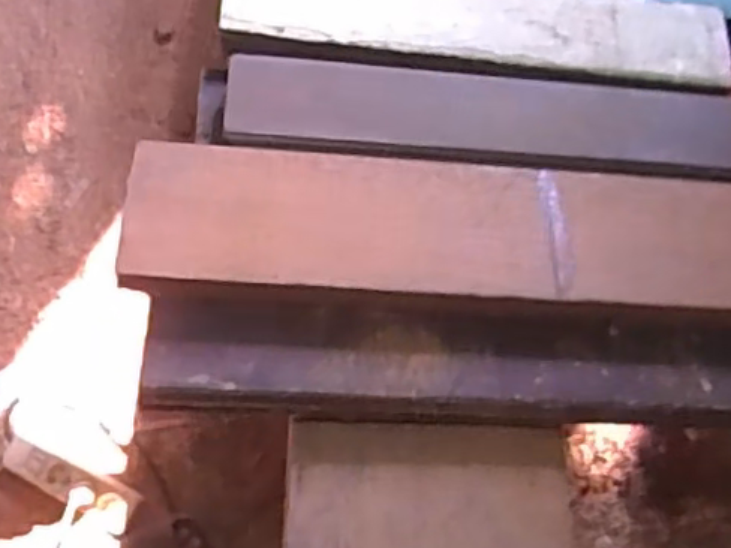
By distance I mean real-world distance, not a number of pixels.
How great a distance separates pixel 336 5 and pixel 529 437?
37.1 centimetres

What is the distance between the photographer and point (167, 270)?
580 mm

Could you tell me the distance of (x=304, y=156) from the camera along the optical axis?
0.641 metres

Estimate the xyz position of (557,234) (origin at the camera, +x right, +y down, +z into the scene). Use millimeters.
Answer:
(141, -29, 632)

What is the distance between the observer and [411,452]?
627 mm

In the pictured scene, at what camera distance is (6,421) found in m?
1.297

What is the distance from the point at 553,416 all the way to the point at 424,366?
0.330ft

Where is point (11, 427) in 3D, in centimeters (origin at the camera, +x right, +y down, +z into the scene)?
(-52.4, 22.7, 129.3)

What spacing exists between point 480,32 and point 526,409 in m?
0.308

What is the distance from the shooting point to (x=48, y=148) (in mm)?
1467

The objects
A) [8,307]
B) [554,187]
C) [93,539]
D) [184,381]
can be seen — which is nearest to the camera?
[184,381]

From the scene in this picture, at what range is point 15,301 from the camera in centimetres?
137.1

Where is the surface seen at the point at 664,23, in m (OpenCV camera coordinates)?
(0.256, -0.215, 0.739)

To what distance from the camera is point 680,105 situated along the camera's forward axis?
703 mm

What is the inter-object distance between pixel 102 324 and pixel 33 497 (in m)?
0.279

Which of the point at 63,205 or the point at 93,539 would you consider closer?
the point at 93,539

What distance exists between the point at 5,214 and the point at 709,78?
1119 mm

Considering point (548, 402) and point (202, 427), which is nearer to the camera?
point (548, 402)

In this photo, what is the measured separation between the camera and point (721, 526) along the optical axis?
43.01 inches

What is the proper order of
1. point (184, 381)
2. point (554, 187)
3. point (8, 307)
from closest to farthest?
point (184, 381), point (554, 187), point (8, 307)

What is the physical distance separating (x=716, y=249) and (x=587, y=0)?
0.807ft

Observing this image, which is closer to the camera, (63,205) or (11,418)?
(11,418)

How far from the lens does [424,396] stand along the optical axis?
60.3 cm
